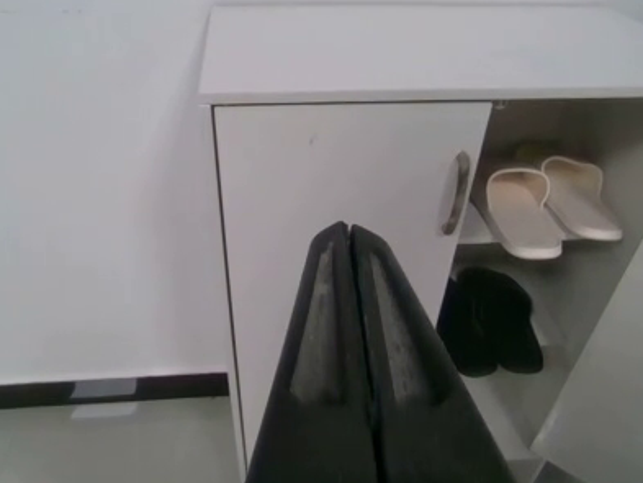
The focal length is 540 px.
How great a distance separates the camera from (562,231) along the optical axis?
0.757 meters

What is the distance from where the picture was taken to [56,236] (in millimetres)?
934

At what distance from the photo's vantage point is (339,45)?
584 millimetres

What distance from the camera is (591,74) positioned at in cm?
55.1

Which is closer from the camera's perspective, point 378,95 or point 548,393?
point 378,95

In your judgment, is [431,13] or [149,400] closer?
[431,13]

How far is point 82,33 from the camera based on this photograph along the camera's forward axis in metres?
0.734

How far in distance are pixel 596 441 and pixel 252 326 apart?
2.199 ft

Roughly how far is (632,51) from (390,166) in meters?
0.337

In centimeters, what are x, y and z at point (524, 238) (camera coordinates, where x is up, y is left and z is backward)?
(0.4, -27.3, -71.7)

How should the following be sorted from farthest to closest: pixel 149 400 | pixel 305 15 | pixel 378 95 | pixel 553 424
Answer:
pixel 149 400
pixel 553 424
pixel 305 15
pixel 378 95

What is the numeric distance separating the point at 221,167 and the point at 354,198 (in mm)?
144

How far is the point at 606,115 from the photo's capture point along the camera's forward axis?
2.674ft

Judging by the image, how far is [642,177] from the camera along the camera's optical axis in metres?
0.725

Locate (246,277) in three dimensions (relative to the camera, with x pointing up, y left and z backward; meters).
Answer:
(-0.041, 0.085, -0.596)

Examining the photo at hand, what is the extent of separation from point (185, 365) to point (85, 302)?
28.5 centimetres

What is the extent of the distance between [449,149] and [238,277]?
265 millimetres

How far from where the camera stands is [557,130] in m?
0.951

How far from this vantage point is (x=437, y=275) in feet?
2.182

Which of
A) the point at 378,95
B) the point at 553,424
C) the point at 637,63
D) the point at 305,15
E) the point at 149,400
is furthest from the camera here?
the point at 149,400

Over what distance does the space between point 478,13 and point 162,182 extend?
1.809 ft

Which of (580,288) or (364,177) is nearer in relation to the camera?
(364,177)

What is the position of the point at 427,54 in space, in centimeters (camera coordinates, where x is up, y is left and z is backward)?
(19.8, -11.3, -57.2)
